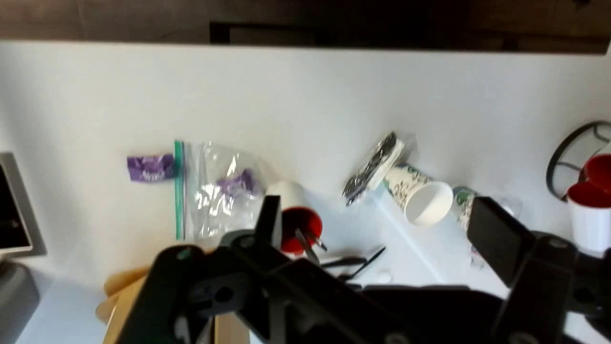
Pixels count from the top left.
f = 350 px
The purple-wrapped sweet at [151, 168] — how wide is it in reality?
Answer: about 4.2 cm
